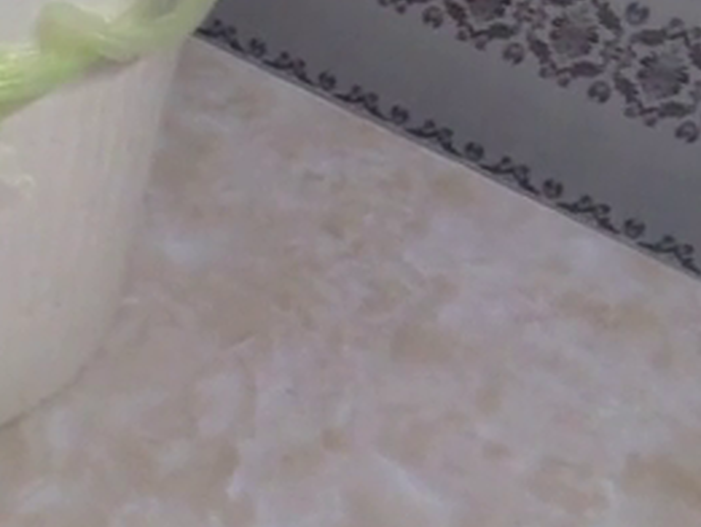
Quick one: depth of the spot at [455, 36]? Tell me briefly.
Answer:
Depth: 71.7 cm.
Please report the distance between the lens and the spot at [122, 186]. Tell me briefly.
Answer:
40.2 cm.
Give me the depth of the spot at [95, 219]. Tell me briefly.
Answer:
Roughly 39.2 cm.
